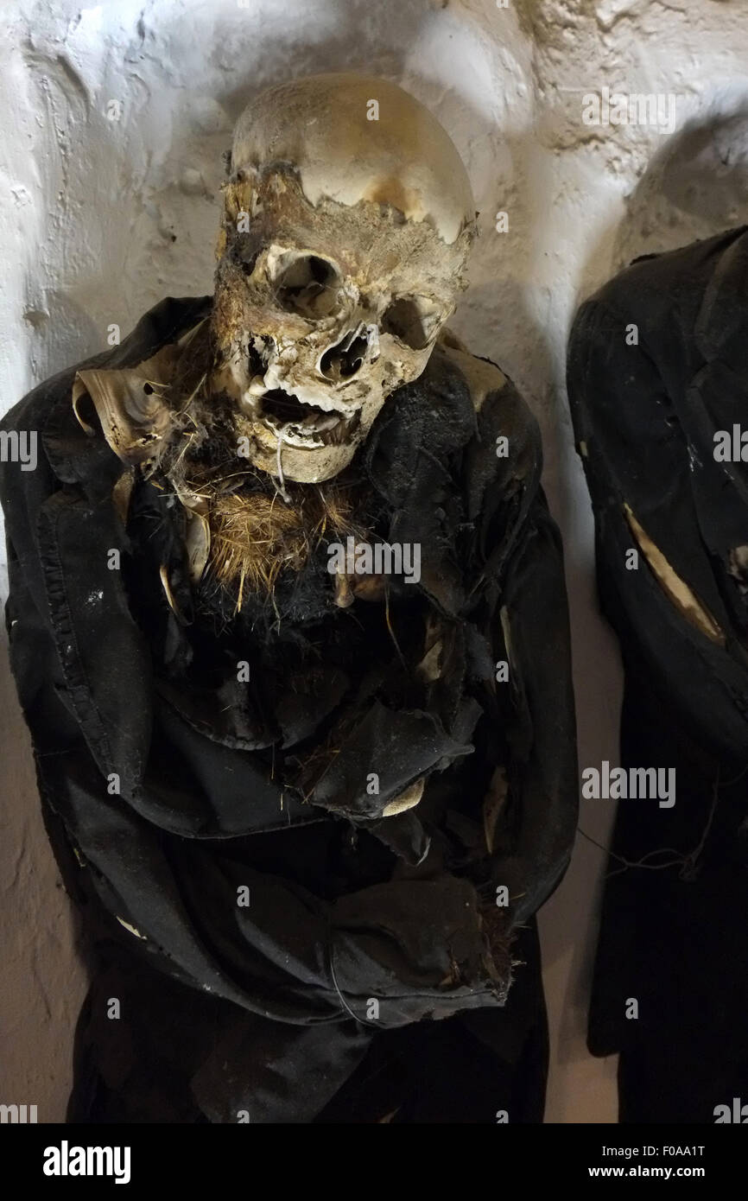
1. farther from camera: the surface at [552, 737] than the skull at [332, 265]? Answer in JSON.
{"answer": true}
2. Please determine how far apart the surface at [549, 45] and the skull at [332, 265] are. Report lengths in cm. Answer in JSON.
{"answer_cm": 25.0}
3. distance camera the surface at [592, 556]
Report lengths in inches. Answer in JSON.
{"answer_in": 39.9}
